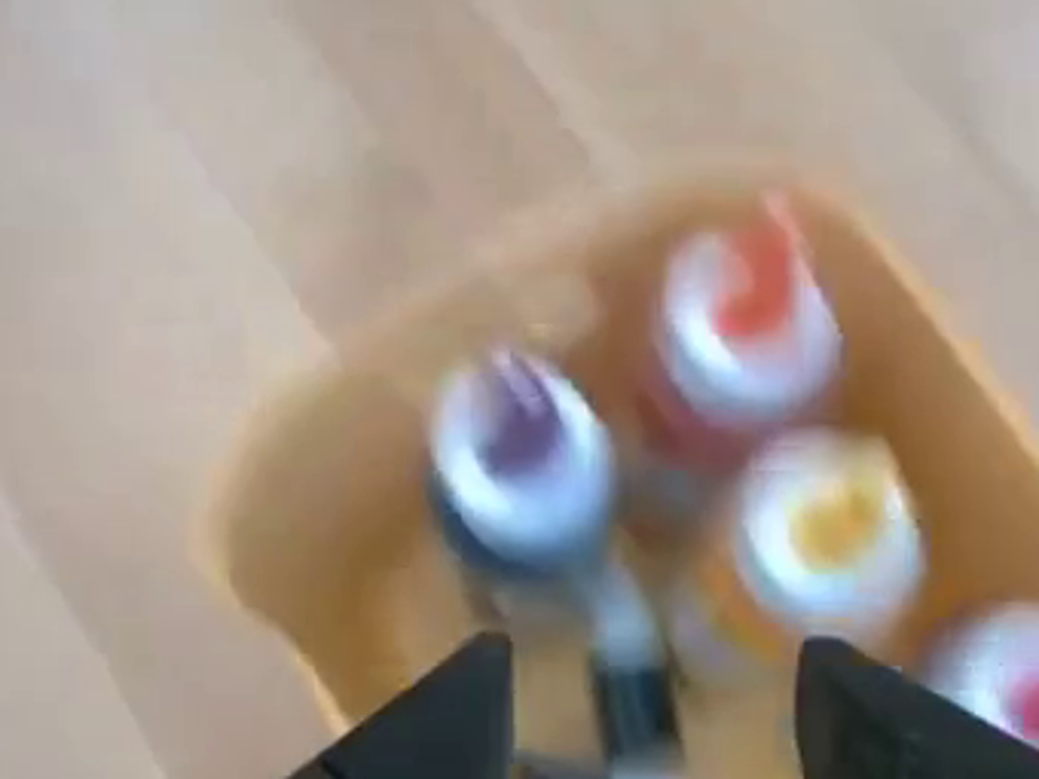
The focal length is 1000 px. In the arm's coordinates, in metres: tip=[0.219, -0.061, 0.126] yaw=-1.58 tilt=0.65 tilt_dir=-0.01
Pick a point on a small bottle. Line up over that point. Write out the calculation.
Small bottle: at (731, 383)
Where the gripper would land: (602, 768)
Error right in the image ≈ 0.018 m
Error up in the image ≈ 0.060 m
Image right, in the arm's axes = (cos(yaw), sin(yaw)) = (cos(-1.58), sin(-1.58)) = (-0.009, -1.000)
Image up, in the arm's axes = (-sin(yaw), cos(yaw)) = (1.000, -0.009)
Move = error right × image right + error up × image up = 0.018 × (-0.009, -1.000) + 0.060 × (1.000, -0.009) = (0.060, -0.019) m
Target = tip + move = (0.219, -0.061) + (0.060, -0.019) = (0.279, -0.080) m
Distance to move = √(0.060² + (-0.019)²) = 0.063 m
Already lined up (within 0.02 m)? 0.063 ≥ 0.02, so no
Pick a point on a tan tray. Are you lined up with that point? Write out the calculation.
Tan tray: at (325, 557)
Where the gripper would land: (602, 768)
Error right in the image ≈ -0.064 m
Error up in the image ≈ 0.045 m
Image right, in the arm's axes = (cos(yaw), sin(yaw)) = (cos(-1.58), sin(-1.58)) = (-0.009, -1.000)
Image up, in the arm's axes = (-sin(yaw), cos(yaw)) = (1.000, -0.009)
Move = error right × image right + error up × image up = -0.064 × (-0.009, -1.000) + 0.045 × (1.000, -0.009) = (0.046, 0.064) m
Target = tip + move = (0.219, -0.061) + (0.046, 0.064) = (0.265, 0.003) m
Distance to move = √(0.046² + 0.064²) = 0.079 m
Lined up (within 0.02 m)? 0.079 ≥ 0.02, so no
